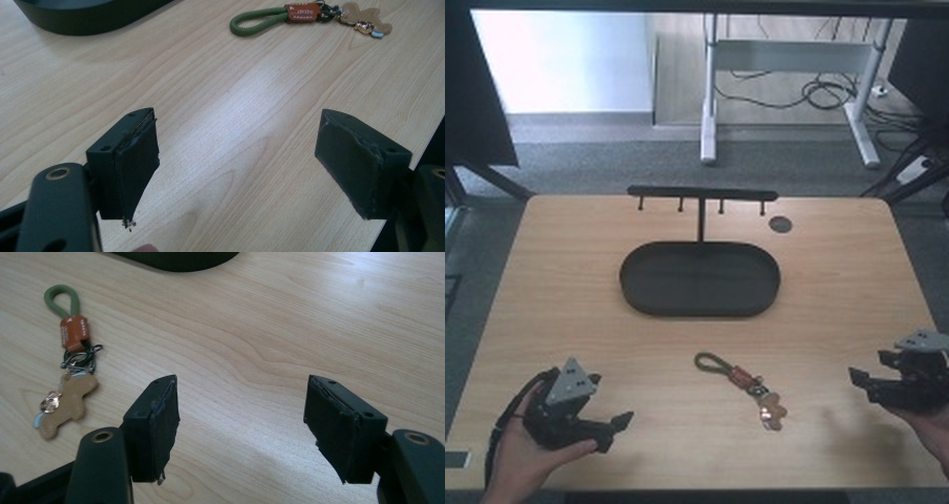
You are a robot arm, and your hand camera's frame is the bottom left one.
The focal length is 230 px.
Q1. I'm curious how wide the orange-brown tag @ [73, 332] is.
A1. 26 mm.

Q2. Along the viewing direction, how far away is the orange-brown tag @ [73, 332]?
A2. 211 mm.

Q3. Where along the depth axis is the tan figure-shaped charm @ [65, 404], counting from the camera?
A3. 184 mm.

